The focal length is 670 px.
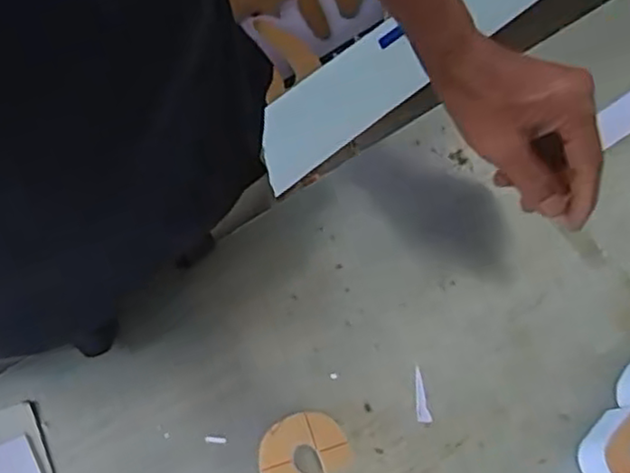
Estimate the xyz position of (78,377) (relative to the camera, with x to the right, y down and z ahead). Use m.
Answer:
(-0.176, 0.105, 0.488)

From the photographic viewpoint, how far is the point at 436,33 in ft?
1.423

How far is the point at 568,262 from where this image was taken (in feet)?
1.767

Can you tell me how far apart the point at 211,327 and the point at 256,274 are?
55 millimetres

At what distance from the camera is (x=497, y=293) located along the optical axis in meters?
0.544

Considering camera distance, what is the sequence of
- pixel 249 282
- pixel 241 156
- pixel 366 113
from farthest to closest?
pixel 366 113 > pixel 249 282 > pixel 241 156

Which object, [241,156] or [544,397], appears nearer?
[241,156]

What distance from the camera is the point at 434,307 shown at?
1.687 ft

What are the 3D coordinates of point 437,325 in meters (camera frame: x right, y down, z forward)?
(0.092, 0.067, 0.509)

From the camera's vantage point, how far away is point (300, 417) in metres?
0.450

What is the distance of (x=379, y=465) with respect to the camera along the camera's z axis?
480 mm

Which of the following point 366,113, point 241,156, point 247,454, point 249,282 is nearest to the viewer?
point 241,156

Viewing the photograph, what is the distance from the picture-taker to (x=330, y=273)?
1.725ft

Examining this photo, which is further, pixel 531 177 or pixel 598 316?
pixel 598 316

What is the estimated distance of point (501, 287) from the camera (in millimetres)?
551

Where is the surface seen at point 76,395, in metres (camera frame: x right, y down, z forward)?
(-0.177, 0.118, 0.485)

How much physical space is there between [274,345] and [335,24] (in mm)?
1028

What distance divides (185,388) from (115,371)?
0.054m

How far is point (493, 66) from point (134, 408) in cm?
33.9

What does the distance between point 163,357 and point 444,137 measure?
0.935 ft

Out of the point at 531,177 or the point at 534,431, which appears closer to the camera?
the point at 531,177

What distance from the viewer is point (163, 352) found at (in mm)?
501

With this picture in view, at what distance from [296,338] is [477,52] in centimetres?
23.6
